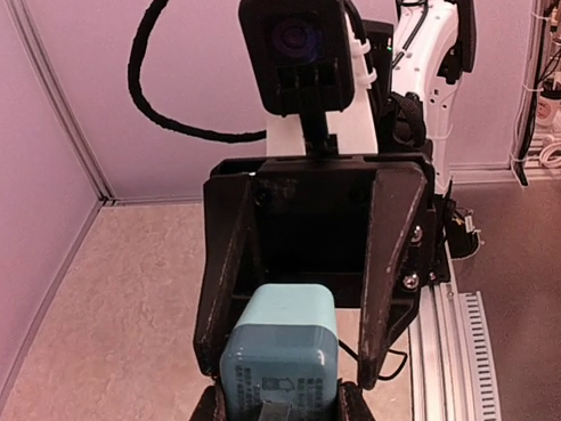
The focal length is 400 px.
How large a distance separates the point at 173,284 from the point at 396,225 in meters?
0.672

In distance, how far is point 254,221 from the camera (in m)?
0.160

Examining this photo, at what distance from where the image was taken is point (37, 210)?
77.0 centimetres

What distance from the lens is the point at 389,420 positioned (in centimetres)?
49.6

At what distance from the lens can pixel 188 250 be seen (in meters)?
0.798

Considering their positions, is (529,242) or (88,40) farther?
(88,40)

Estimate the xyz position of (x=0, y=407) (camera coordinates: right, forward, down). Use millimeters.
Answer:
(-526, 570, 378)

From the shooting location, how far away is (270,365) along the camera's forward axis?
8.2 centimetres

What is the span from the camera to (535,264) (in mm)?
625

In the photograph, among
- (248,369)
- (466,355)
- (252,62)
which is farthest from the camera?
(466,355)

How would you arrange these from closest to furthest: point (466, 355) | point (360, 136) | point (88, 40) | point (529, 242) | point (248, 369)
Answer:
point (248, 369), point (360, 136), point (466, 355), point (529, 242), point (88, 40)

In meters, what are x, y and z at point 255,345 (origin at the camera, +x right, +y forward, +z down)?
(-0.005, 0.084, 0.029)

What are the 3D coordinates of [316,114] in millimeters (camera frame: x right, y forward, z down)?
(14, 154, -37)

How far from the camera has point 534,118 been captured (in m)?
0.705

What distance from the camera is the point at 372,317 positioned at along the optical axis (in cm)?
10.5

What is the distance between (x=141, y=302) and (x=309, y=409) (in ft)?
2.305

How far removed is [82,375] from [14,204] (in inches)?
14.66

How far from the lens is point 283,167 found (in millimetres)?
168

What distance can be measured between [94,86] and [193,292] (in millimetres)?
504

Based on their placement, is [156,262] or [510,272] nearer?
[510,272]

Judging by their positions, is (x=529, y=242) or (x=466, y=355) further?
(x=529, y=242)

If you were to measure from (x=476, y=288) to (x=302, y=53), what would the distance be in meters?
0.615

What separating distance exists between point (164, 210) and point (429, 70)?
705 millimetres
